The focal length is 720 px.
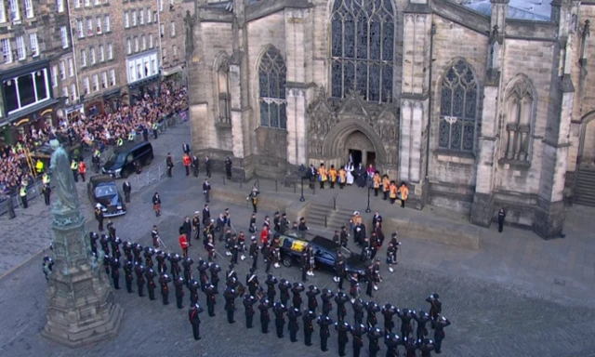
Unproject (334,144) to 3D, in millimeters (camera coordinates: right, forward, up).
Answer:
(1985, 39094, 1834)

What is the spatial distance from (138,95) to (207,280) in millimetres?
37354

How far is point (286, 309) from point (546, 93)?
16.4 m

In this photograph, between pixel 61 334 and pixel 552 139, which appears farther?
pixel 552 139

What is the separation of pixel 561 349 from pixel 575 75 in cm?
1555

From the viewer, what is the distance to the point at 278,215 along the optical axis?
34750 mm

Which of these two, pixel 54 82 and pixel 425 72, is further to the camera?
pixel 54 82

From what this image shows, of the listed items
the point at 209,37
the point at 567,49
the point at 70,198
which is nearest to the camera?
the point at 70,198

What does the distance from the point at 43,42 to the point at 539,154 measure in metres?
35.1

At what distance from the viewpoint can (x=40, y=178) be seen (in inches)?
1713

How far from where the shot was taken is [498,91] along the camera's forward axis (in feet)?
111

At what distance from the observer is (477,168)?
35375 millimetres

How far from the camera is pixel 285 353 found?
25.9 m

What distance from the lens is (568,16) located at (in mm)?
31938

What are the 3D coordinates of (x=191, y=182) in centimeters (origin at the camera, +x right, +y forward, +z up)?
(-624, 4278, -25)

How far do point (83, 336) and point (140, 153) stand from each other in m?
20.1

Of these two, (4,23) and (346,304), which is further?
(4,23)

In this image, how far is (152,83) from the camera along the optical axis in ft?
214

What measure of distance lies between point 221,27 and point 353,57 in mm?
7944

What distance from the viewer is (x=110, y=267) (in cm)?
3117

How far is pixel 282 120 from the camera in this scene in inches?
1604

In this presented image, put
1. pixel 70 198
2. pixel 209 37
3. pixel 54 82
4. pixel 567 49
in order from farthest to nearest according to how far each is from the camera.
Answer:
pixel 54 82 → pixel 209 37 → pixel 567 49 → pixel 70 198

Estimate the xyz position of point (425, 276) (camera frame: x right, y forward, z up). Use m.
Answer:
(5.51, 31.17, -4.23)
